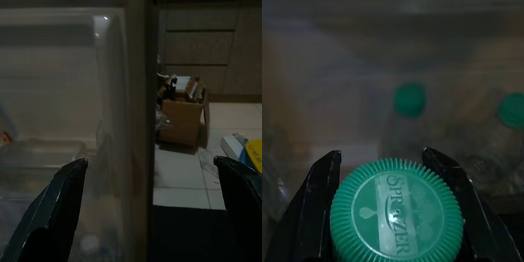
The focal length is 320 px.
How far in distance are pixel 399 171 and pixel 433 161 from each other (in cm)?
2.3

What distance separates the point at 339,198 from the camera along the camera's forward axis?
0.240 feet

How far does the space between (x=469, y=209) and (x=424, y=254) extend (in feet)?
0.062

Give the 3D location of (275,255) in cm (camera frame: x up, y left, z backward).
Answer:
(-2.7, 2.5, -6.7)

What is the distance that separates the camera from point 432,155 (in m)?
0.099

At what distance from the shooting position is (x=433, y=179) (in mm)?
77

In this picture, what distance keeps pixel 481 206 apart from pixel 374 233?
0.029 meters

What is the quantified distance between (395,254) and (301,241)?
0.067ft

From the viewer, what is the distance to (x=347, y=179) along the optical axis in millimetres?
76

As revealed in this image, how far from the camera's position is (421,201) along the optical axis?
0.238ft

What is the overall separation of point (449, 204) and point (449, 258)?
0.45 inches

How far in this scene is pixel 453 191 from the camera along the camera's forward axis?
0.281ft

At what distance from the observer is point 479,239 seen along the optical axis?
0.072 m

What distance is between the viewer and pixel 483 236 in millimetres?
73

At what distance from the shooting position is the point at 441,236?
2.72 inches

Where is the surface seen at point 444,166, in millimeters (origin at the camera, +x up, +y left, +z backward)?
(-10, -15, -93)

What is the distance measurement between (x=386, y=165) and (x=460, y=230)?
0.022m

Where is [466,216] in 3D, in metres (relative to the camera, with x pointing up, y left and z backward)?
(-0.020, -0.017, -0.078)
